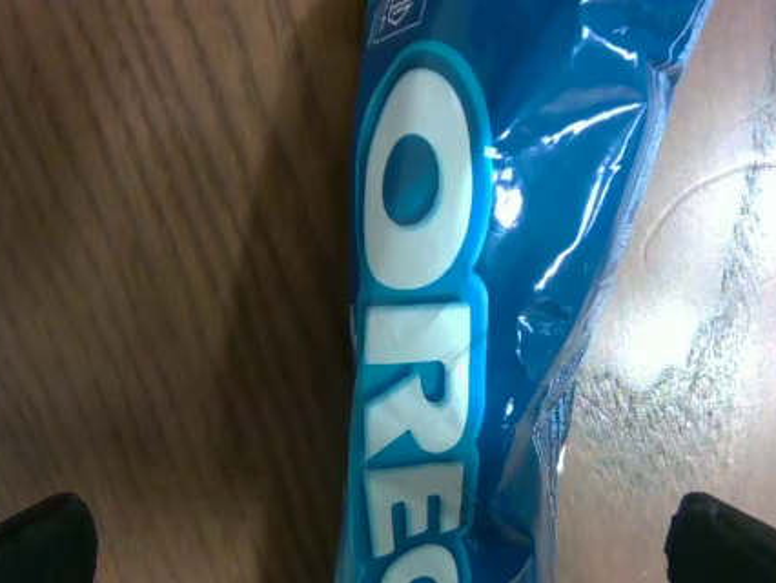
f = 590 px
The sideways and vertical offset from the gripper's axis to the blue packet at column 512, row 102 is 17 mm right and 66 mm up.
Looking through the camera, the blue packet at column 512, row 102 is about 72 mm away.
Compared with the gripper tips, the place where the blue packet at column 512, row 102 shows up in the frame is higher.
